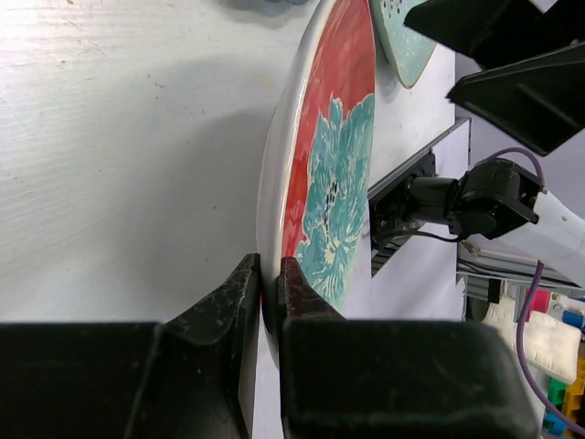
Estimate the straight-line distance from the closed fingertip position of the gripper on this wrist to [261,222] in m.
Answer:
0.037

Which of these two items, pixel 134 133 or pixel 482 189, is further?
pixel 482 189

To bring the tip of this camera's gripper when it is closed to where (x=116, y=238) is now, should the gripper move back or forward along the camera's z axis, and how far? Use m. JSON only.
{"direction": "forward", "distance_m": 0.055}

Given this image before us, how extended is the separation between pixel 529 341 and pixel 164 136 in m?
2.056

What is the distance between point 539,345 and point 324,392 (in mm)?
2144

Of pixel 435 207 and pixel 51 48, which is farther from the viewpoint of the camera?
pixel 435 207

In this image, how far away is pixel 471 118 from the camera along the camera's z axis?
678 mm

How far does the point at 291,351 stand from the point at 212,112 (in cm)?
23.0

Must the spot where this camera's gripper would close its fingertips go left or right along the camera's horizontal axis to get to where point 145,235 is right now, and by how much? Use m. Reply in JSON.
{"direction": "left", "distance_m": 0.080}

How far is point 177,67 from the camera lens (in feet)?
0.712

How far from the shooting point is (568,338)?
1.716 metres

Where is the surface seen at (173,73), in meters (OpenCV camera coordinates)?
(-0.068, -0.090, 0.216)

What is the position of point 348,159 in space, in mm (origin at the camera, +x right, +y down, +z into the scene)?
(48, -48, 272)

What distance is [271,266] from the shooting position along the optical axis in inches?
4.62

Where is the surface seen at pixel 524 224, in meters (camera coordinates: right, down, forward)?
(0.267, 0.002, 0.397)

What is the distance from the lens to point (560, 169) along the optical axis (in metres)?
0.617

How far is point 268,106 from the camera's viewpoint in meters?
0.279

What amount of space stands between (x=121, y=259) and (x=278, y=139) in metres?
0.141

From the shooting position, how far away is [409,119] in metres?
0.484

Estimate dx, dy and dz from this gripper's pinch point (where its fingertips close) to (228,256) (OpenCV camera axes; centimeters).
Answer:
(-3.8, 0.9, 12.3)

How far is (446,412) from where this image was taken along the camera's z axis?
0.096ft

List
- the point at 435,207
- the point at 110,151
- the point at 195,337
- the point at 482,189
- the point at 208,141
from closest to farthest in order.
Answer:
1. the point at 195,337
2. the point at 110,151
3. the point at 208,141
4. the point at 482,189
5. the point at 435,207

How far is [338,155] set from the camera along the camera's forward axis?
254 mm

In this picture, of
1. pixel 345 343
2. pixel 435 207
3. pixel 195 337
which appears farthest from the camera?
pixel 435 207

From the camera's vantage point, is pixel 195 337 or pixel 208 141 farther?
pixel 208 141

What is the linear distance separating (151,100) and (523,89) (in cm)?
21.2

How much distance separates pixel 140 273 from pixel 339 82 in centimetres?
16.7
